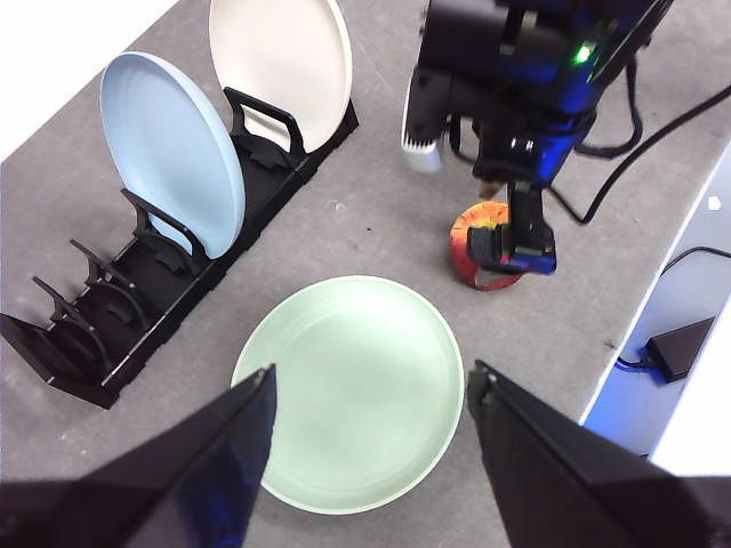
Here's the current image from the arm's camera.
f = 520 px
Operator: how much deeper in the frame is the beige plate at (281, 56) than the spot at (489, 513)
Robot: 6.7 inches
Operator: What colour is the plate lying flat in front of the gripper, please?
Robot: Pale green
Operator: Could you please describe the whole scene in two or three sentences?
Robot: A pale green plate lies flat on a grey surface, next to a black rack holding a light blue plate and a cream plate upright. At the upper right, a dark robotic gripper with a small green light is over a red and yellow apple. Dark gripper fingers show at the bottom edge, and a black box with a cable sits on the right.
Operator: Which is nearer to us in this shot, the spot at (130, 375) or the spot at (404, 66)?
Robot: the spot at (130, 375)
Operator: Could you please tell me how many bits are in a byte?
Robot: Eight bits
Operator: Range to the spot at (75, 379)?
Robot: 18.1 inches
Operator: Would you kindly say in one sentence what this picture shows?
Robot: It shows a robot's view of a grey work surface with plates, a black dish rack, an apple and another robotic gripper.
